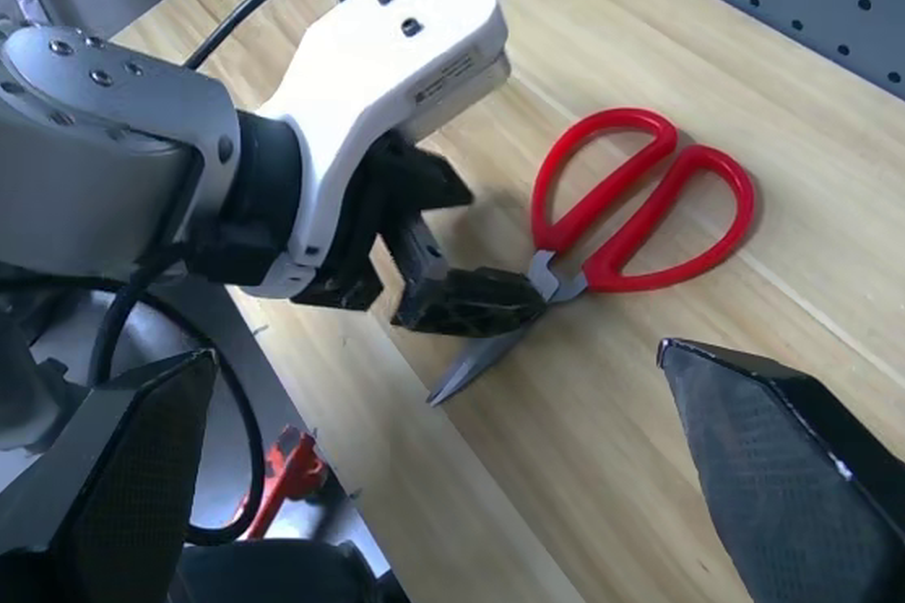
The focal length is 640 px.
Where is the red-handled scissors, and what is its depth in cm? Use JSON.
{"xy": [601, 275], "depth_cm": 27.3}
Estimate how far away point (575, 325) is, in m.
0.272
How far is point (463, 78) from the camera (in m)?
0.194
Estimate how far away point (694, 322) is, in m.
0.258
